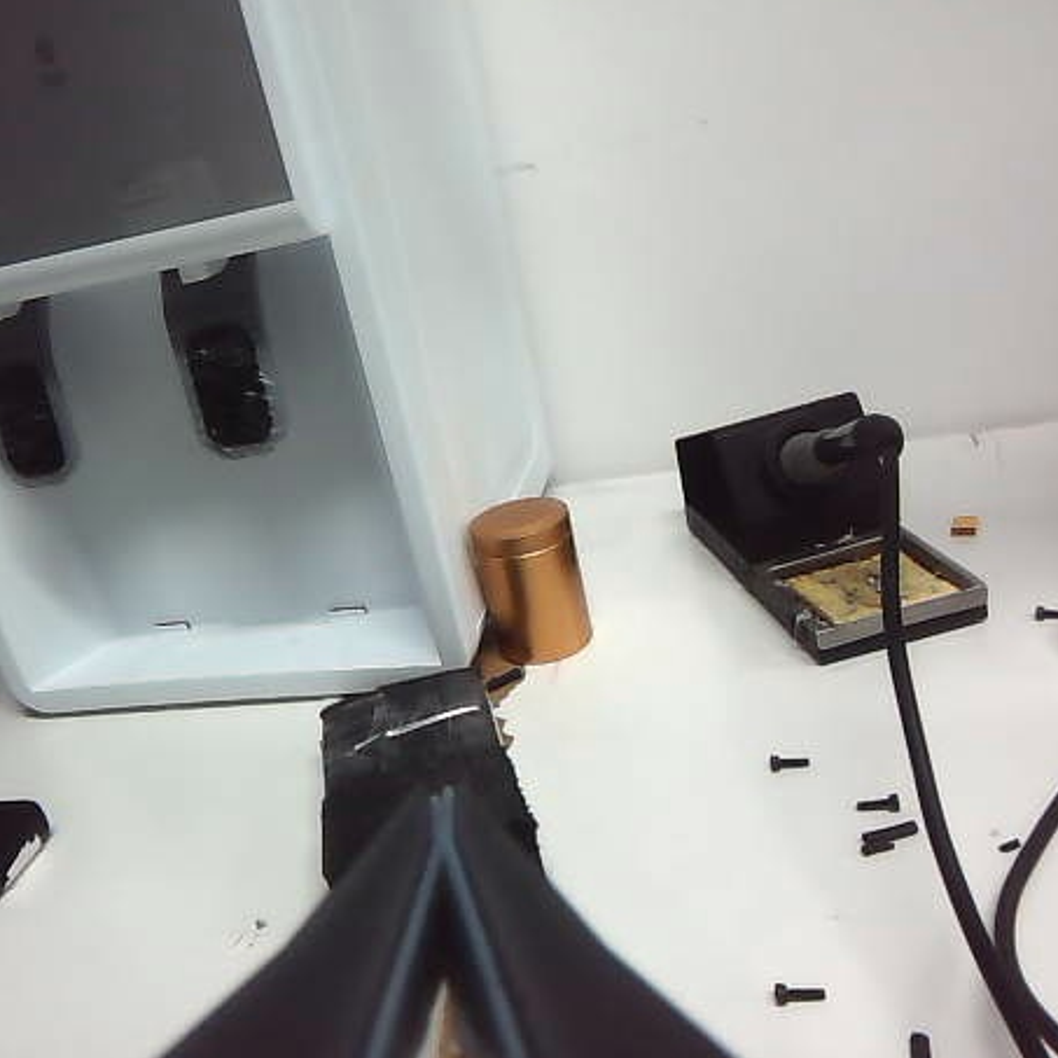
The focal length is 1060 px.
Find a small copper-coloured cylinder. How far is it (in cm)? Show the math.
Pixel: (526, 559)
Endpoints: (513, 500), (545, 661)
Apparent size = √((545 − 513)² + (661 − 500)²) = 164 px
Actual size ≈ 7.4 cm
Depth = focal length × actual size ÷ apparent size = 1060 × 7.4 ÷ 164 = 47.8 cm
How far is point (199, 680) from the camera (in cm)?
51.0
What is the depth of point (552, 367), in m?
0.649
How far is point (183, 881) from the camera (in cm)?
39.9
